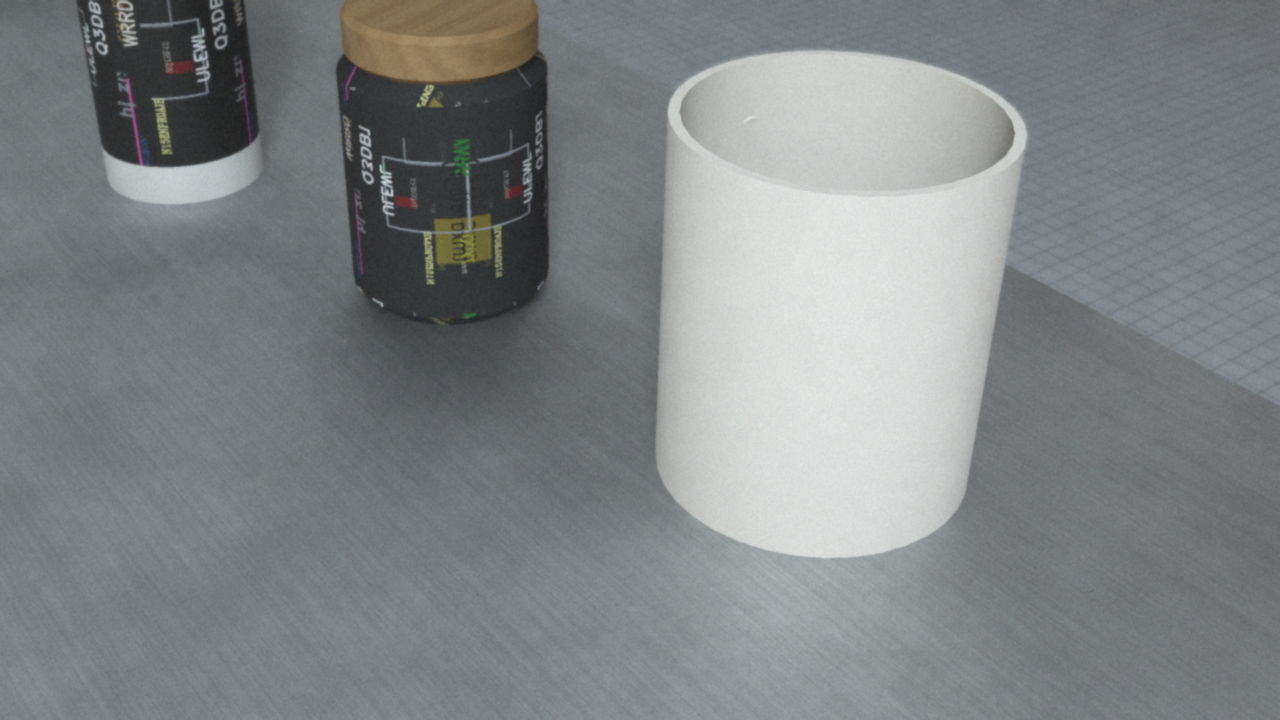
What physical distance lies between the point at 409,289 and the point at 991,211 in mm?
200

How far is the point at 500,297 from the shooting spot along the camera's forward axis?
0.50 meters

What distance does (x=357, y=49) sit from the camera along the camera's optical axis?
18.20 inches

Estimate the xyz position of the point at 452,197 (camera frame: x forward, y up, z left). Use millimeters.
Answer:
(475, 50, 58)

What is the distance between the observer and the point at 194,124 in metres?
0.56

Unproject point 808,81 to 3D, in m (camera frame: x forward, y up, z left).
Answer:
(0.431, 0.078, -0.047)

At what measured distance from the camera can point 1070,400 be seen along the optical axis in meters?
0.48

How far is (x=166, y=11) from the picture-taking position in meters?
0.54

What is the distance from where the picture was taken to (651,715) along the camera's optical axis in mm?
362

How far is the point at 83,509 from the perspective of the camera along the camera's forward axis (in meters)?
0.42

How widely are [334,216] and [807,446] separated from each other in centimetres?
24.6

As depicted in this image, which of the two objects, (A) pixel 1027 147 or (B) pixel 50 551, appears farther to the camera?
(A) pixel 1027 147

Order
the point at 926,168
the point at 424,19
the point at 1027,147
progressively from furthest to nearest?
the point at 1027,147
the point at 424,19
the point at 926,168

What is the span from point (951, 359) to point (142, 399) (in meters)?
0.24

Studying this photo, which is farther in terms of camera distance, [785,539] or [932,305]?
[785,539]

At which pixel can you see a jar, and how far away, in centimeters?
(445, 155), 46.7 centimeters

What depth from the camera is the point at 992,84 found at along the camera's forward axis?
7.722 feet

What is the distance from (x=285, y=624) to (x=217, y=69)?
25.0 cm
